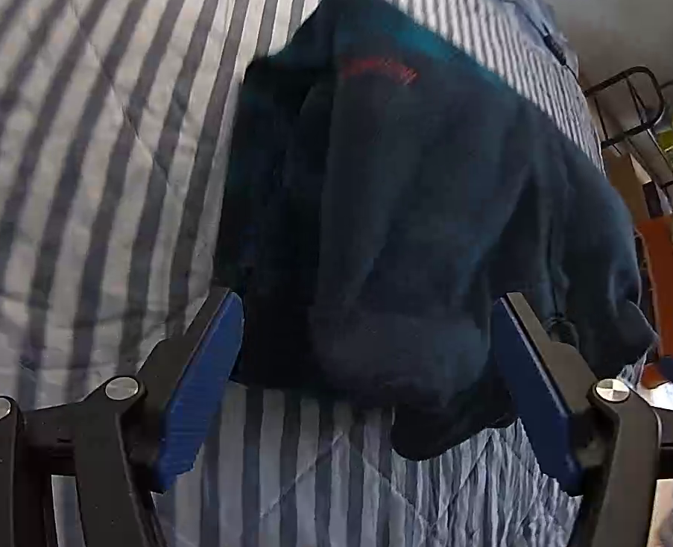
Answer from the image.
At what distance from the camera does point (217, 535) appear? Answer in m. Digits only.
0.187
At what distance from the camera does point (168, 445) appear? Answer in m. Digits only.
0.074
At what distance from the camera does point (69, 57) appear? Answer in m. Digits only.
0.181
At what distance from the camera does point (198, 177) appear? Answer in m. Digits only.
0.220
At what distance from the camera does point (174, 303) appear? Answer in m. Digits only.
0.201
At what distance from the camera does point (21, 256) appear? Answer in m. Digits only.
0.159
